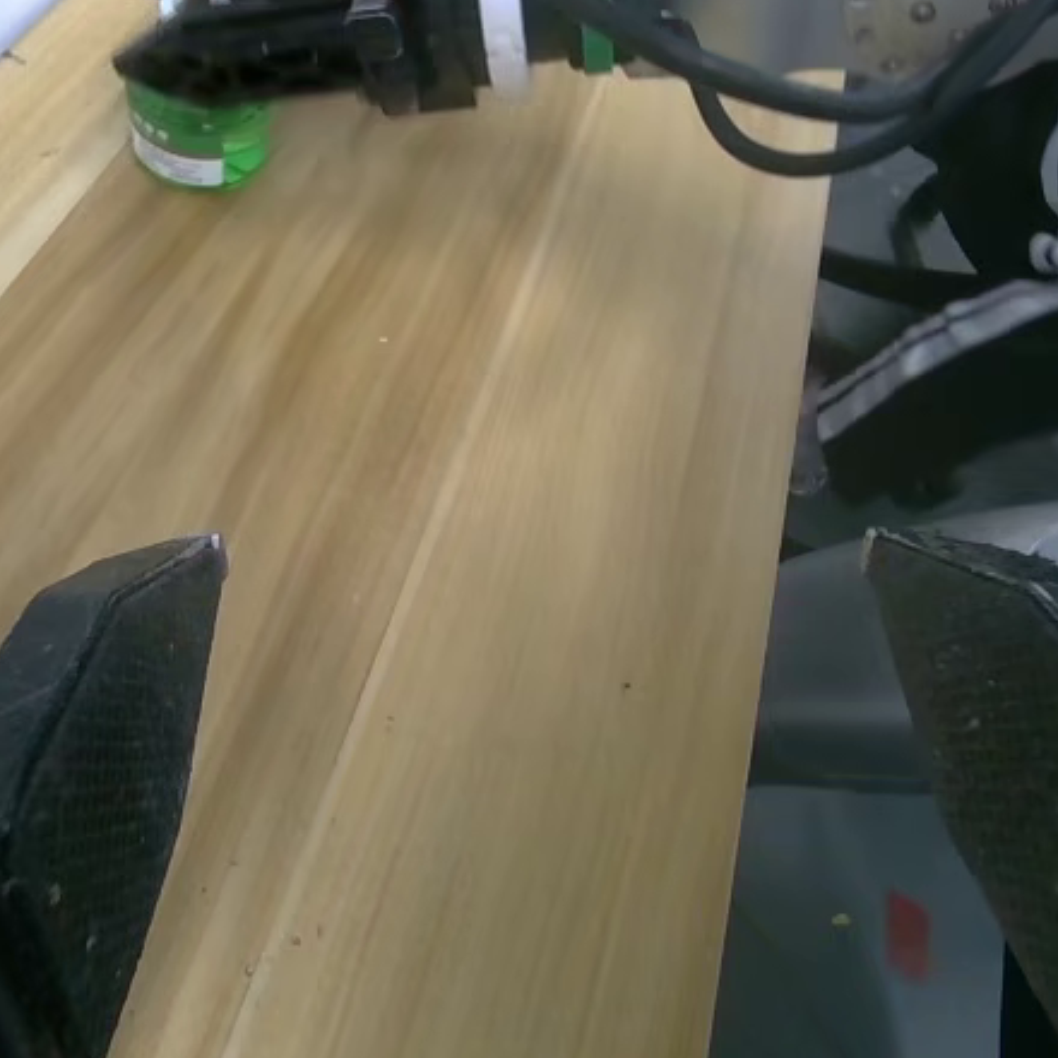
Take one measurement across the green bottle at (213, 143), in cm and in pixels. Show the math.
Actual size ≈ 4.1 cm
Endpoints: (130, 130), (268, 153)
Size in pixels = √((268 - 130)² + (153 - 130)²) = 140 px
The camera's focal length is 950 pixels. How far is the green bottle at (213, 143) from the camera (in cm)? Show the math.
Depth = focal length · actual size / size in pixels = 950 · 4.1 / 140 = 27.8 cm
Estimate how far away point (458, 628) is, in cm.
25.6
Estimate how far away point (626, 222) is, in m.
0.340
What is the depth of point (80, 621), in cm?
7.4
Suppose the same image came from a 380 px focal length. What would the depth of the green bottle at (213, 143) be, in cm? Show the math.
Depth = focal length · actual size / size in pixels = 380 · 4.1 / 140 = 11.1 cm
